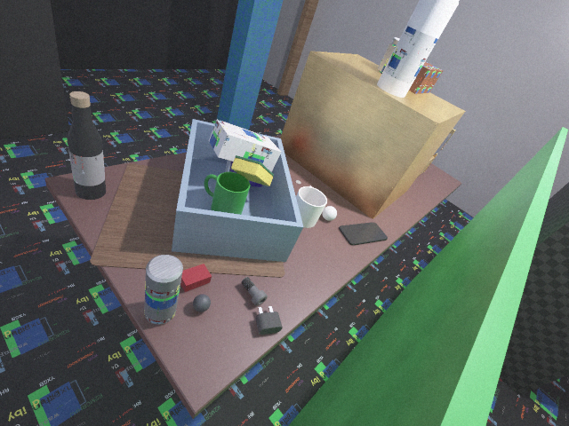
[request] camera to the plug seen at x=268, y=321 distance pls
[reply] Close to 569 millimeters.
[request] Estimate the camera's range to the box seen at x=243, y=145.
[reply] About 755 millimeters.
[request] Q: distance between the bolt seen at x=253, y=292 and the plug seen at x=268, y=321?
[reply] Somewhere around 67 millimeters.
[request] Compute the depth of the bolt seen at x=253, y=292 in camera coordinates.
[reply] About 609 millimeters.
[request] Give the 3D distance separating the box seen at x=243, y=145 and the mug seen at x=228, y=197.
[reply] Around 143 millimeters.
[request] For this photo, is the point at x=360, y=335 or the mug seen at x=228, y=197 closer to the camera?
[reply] I'd say the mug seen at x=228, y=197.
